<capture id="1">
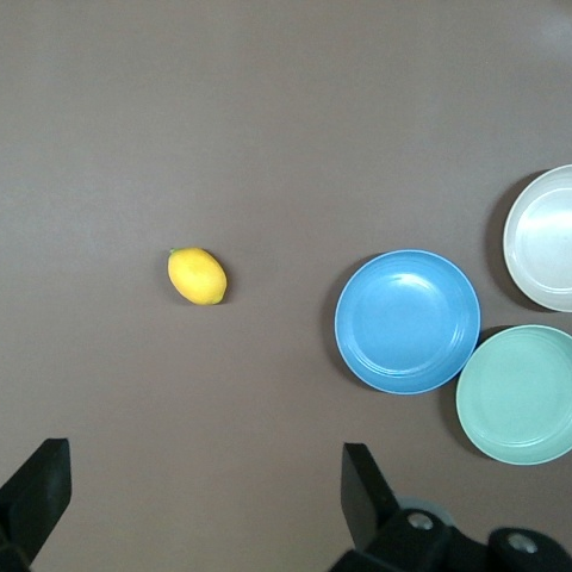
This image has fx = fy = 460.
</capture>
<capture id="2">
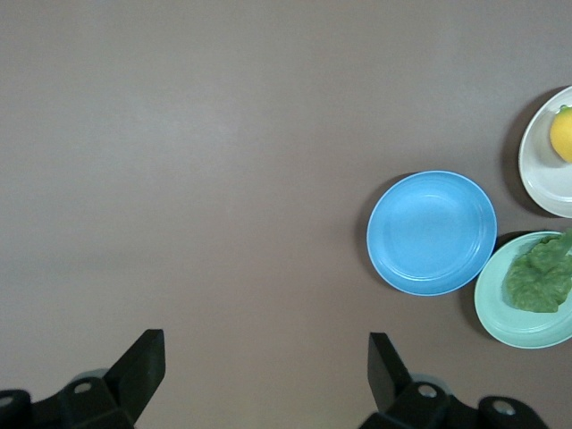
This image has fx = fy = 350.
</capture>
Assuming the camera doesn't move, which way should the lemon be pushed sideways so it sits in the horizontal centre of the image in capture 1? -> right
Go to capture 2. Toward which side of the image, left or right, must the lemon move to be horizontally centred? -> left
